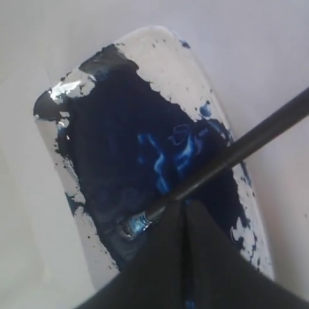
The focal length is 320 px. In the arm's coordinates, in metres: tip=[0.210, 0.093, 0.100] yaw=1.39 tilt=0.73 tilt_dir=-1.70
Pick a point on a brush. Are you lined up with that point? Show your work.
Brush: pixel (263, 132)
Spot straight below the gripper: (286, 155)
Gap right in the image ≈ -0.009 m
Gap up in the image ≈ 0.017 m
Image right, in the arm's axes = (cos(yaw), sin(yaw)) = (cos(1.39), sin(1.39)) = (0.180, 0.984)
Image up, in the arm's axes = (-sin(yaw), cos(yaw)) = (-0.984, 0.180)
Move = gap right · image right + gap up · image up = -0.009 · (0.180, 0.984) + 0.017 · (-0.984, 0.180) = (-0.018, -0.006) m
Target = tip + move = (0.210, 0.093) + (-0.018, -0.006) = (0.192, 0.087) m
Length of the move = √((-0.018)² + (-0.006)²) = 0.019 m
Lined up (within 0.02 m)? 0.019 < 0.02, so yes
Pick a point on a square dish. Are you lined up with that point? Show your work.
Square dish: pixel (167, 58)
Spot straight below the gripper: (286, 155)
Gap right in the image ≈ -0.087 m
Gap up in the image ≈ 0.046 m
Image right, in the arm's axes = (cos(yaw), sin(yaw)) = (cos(1.39), sin(1.39)) = (0.180, 0.984)
Image up, in the arm's axes = (-sin(yaw), cos(yaw)) = (-0.984, 0.180)
Move = gap right · image right + gap up · image up = -0.087 · (0.180, 0.984) + 0.046 · (-0.984, 0.180) = (-0.061, -0.077) m
Target = tip + move = (0.210, 0.093) + (-0.061, -0.077) = (0.149, 0.016) m
Length of the move = √((-0.061)² + (-0.077)²) = 0.098 m
Lined up (within 0.02 m)? 0.098 ≥ 0.02, so no
